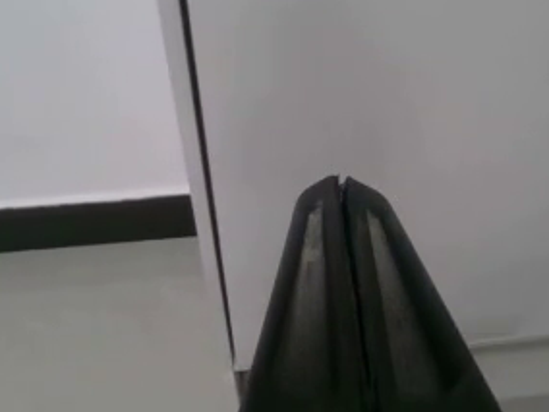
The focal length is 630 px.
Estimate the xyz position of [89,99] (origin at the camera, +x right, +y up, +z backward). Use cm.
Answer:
(-14.6, 8.4, -50.4)

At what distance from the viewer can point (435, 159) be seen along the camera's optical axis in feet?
0.980

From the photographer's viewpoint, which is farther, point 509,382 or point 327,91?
point 509,382

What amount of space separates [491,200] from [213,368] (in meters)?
0.312

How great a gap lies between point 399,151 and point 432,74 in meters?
0.043

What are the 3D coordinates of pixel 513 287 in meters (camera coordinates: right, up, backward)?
(0.150, -0.051, -0.389)

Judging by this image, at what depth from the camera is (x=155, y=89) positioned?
1.652 ft

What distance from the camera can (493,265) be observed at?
1.210ft

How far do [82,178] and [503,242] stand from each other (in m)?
0.366

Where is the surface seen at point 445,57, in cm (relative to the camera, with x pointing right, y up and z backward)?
(7.0, 6.1, -25.7)

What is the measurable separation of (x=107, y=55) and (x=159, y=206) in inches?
6.12

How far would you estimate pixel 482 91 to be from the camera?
272 millimetres

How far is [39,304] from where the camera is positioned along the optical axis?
0.576 m

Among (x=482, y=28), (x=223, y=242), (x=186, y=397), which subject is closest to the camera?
(x=482, y=28)

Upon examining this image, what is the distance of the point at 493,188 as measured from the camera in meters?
0.317

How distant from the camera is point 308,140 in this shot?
282 millimetres

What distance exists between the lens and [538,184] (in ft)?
1.044

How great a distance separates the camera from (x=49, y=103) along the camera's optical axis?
504 mm

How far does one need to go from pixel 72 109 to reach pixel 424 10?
34.7cm

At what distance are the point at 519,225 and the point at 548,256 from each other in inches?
1.62

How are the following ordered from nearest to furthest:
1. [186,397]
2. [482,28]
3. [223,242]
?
[482,28], [223,242], [186,397]

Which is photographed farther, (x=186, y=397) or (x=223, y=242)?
(x=186, y=397)

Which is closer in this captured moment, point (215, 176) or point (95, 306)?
point (215, 176)
